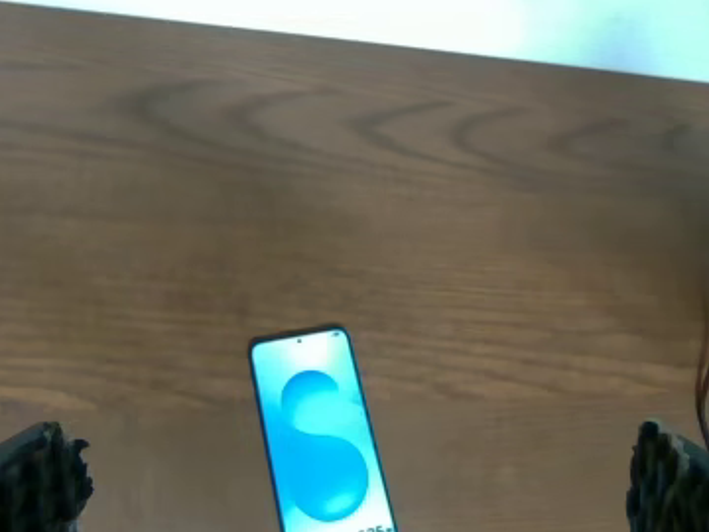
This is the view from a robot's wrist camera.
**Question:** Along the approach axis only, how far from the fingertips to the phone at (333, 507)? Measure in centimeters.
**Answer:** 23 cm

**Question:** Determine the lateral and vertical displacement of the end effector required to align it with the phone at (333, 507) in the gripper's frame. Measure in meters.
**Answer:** Left by 0.02 m, then down by 0.27 m

